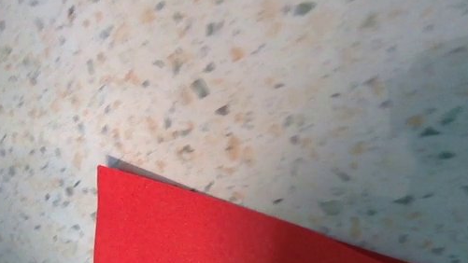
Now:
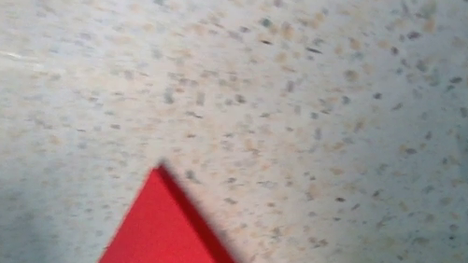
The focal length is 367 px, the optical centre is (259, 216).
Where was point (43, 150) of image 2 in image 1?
[190, 150]
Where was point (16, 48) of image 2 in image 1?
out of view
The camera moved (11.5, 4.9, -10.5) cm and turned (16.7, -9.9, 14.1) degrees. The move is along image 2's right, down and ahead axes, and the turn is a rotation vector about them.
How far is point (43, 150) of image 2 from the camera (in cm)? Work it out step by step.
In image 1: (190, 150)
Lens distortion: small
Corrected for the turn = (190, 150) rotated by (-16.7, 9.9, -14.1) degrees = (254, 268)
Disparity in x = 254 - 43 = 211 px
Pixels from centre = 254 - 259 = -5 px
Depth = (focal length · move right - pixels from centre · move ahead) / disparity = (367 · 11.5 - (-5) · (-10.5)) / 211 = (4220.5 - 52.5) / 211 = 4168 / 211 = 19.8 cm
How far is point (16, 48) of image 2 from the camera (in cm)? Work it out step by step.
In image 1: out of view, so can't triangulate
Estimated depth ≈ 19.9 cm
